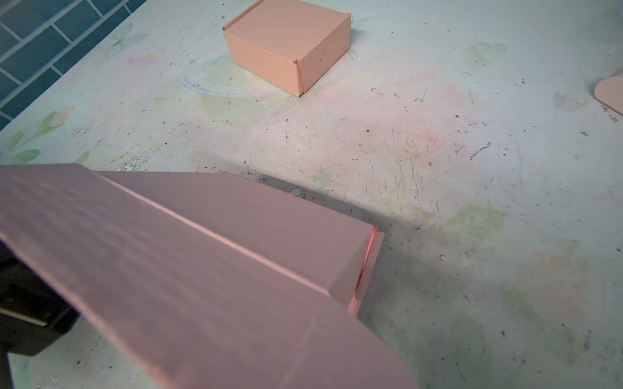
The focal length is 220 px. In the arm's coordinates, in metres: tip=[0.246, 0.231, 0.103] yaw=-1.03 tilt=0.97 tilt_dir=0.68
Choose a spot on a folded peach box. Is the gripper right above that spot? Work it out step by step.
Folded peach box: at (290, 43)
Spot straight below the gripper: (337, 328)
Offset right in the picture ≈ -0.039 m
Offset up in the picture ≈ 0.296 m
Picture right, in the arm's axes = (cos(yaw), sin(yaw)) = (cos(-1.03), sin(-1.03)) = (0.515, -0.857)
Picture up, in the arm's axes = (-sin(yaw), cos(yaw)) = (0.857, 0.515)
Move = offset right × picture right + offset up × picture up = -0.039 × (0.515, -0.857) + 0.296 × (0.857, 0.515) = (0.234, 0.186) m
Target = tip + move = (0.246, 0.231) + (0.234, 0.186) = (0.480, 0.417) m
Length of the move = √(0.234² + 0.186²) = 0.299 m
Lined up (within 0.02 m)? 0.299 ≥ 0.02, so no
